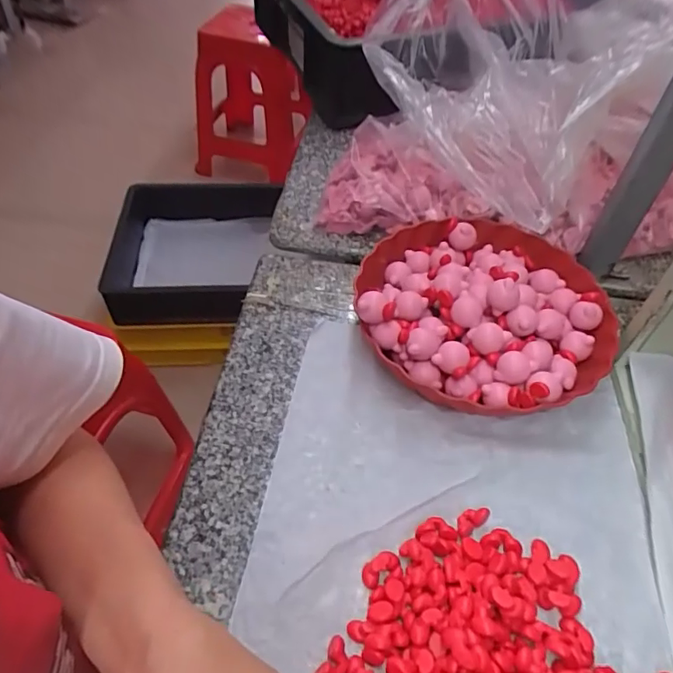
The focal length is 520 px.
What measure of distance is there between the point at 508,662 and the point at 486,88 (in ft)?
1.718

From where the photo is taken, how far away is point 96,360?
319mm

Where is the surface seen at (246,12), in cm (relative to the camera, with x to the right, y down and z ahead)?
(-29.9, -108.1, 174.3)

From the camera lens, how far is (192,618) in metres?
0.243

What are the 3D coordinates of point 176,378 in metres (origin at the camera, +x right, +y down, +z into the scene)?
(-0.454, 0.118, 1.479)

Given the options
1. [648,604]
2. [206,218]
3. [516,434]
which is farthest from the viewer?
[206,218]

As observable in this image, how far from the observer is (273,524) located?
406 mm

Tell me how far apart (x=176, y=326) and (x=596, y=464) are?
3.515ft

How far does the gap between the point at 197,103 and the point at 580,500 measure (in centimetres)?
189.8

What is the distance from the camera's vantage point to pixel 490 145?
53.0 cm

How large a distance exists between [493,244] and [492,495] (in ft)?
0.909

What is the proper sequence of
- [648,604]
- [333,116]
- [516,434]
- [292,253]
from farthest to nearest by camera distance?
1. [333,116]
2. [292,253]
3. [516,434]
4. [648,604]

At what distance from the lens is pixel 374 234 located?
62.0 centimetres

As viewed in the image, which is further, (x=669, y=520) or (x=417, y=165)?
(x=417, y=165)

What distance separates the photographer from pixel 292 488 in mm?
424

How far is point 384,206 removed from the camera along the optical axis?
0.608 meters

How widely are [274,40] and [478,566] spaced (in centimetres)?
90.7

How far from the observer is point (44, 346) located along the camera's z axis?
290 mm

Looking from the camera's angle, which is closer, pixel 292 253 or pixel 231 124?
pixel 292 253

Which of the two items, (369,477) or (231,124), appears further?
(231,124)

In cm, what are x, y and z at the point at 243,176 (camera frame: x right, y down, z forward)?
(-35.7, -61.4, 201.0)

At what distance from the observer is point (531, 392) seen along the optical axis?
0.442m

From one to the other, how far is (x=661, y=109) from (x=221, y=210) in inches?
48.75
